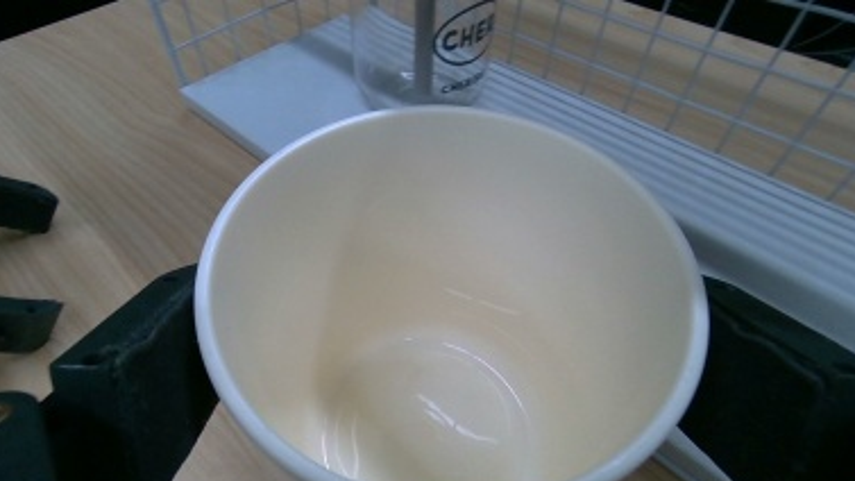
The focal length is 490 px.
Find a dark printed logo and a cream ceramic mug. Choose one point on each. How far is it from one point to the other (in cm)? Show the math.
Dark printed logo: pixel (463, 39), depth ≈ 22.3 cm
Cream ceramic mug: pixel (452, 314), depth ≈ 15.3 cm
Offset across the image ≈ 11.9 cm
Depth offset = 22.3 - 15.3 = 7.0 cm
Total distance = √(offset across the image² + depth offset²) = √(11.9² + 7.0²) = 13.8 cm
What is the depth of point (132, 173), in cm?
27.1
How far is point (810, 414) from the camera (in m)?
0.063
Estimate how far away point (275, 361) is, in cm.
10.7
